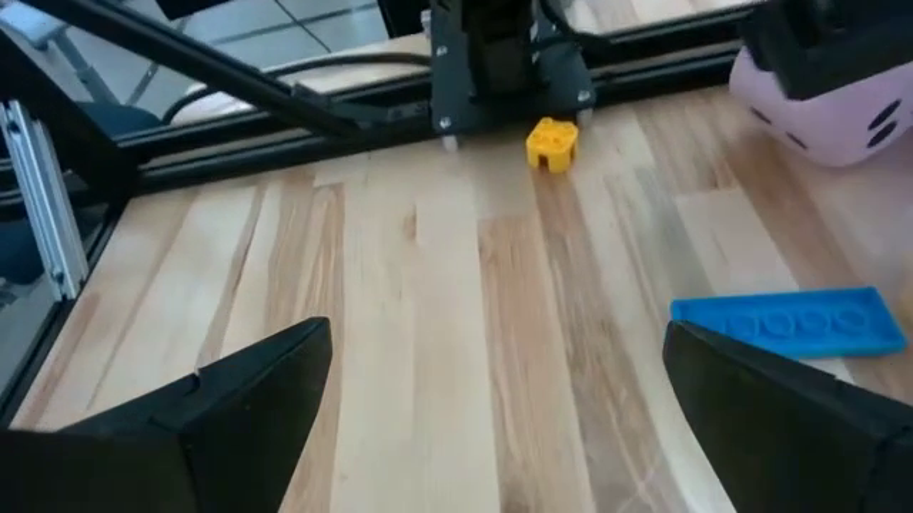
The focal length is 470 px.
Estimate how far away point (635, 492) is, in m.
0.212
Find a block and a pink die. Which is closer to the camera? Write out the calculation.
Block: pixel (549, 141), depth ≈ 33.2 cm
Pink die: pixel (838, 126), depth ≈ 27.1 cm
Compare the depths: 27.1 < 33.2
Answer: pink die
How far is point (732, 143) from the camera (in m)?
0.323
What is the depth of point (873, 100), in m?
0.258
